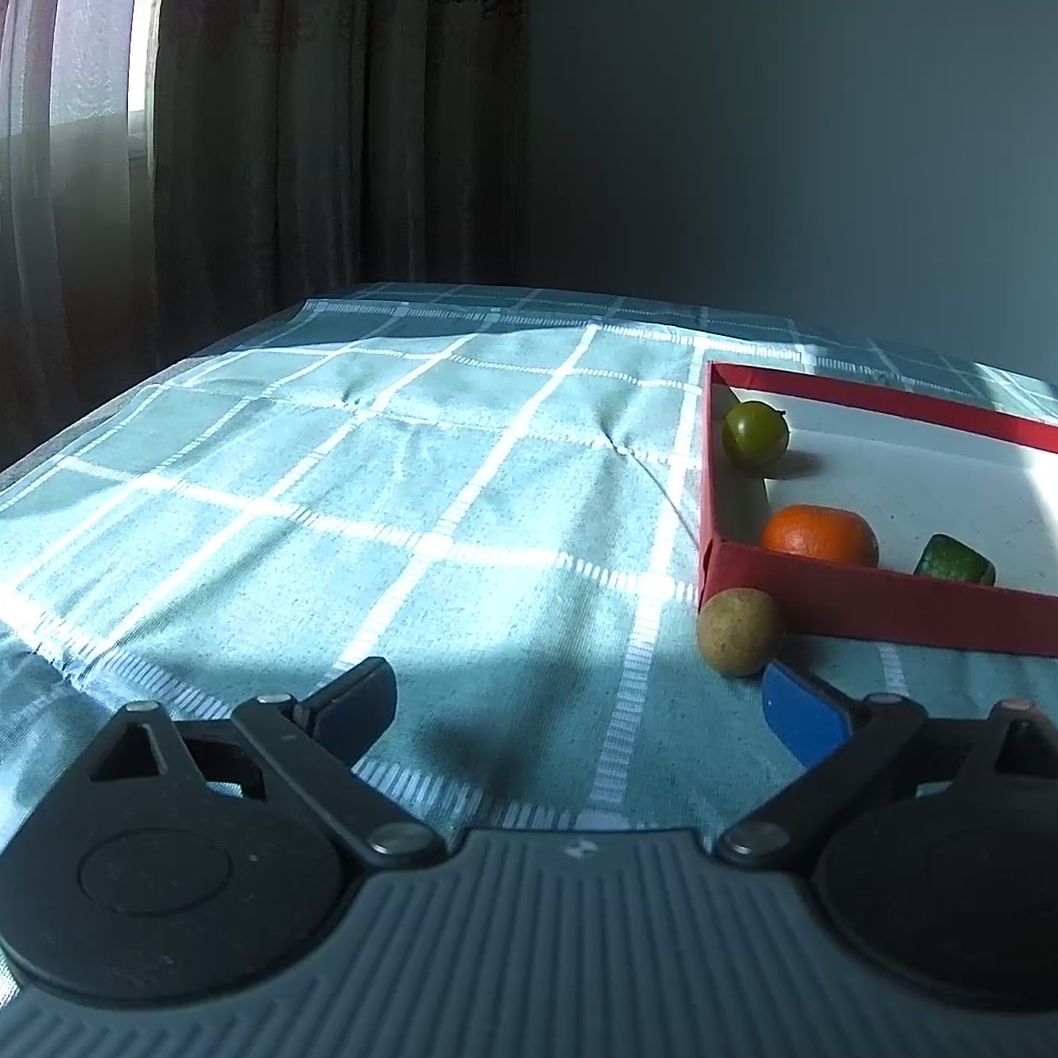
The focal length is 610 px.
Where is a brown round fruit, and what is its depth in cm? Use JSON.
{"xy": [738, 632], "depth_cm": 17.6}
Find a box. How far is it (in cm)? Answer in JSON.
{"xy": [963, 623], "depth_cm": 18.8}
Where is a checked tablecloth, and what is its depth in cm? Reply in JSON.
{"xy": [351, 488], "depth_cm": 26.9}
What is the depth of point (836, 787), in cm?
7.0
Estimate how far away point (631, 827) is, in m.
0.139
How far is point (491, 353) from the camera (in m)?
0.428
